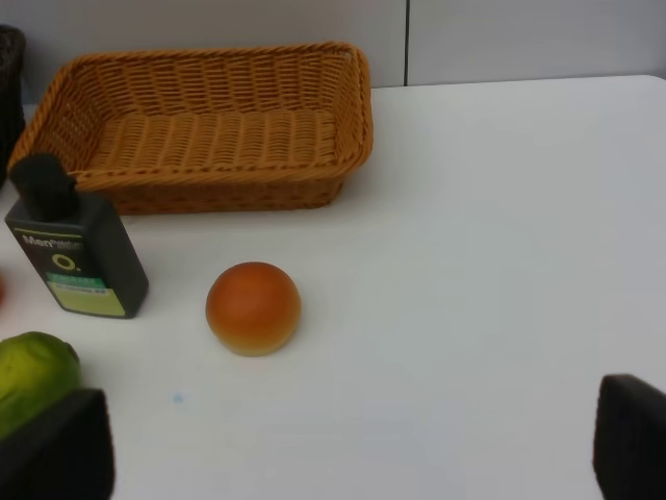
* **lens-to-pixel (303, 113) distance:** 636 mm
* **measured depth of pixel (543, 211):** 526 mm
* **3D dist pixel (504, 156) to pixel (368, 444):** 310 mm
